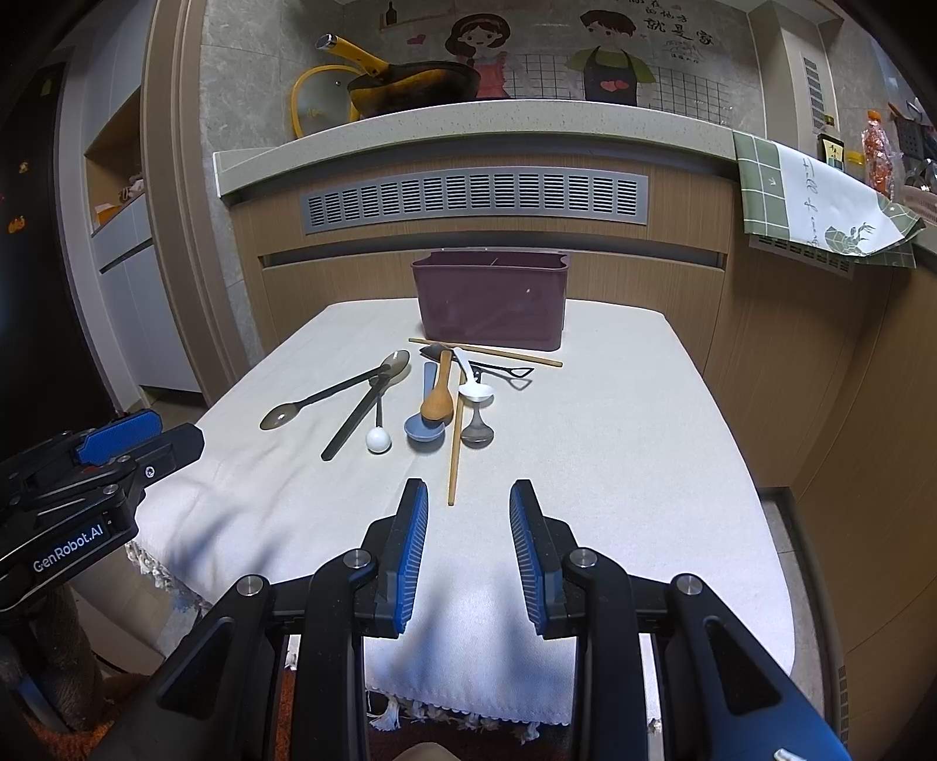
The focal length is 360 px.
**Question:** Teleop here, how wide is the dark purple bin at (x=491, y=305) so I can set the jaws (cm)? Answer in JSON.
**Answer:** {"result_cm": 18.0}

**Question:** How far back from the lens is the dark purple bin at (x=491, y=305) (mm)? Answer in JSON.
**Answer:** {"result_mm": 417}

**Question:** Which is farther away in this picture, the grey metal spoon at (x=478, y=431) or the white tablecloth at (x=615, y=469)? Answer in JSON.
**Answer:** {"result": "grey metal spoon"}

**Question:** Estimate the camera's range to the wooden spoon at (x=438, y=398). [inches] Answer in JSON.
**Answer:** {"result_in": 13.4}

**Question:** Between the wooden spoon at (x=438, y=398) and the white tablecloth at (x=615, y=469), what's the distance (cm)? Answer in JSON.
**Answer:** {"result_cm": 17.3}

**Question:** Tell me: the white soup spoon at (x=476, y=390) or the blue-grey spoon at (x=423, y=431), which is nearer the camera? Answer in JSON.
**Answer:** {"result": "blue-grey spoon"}

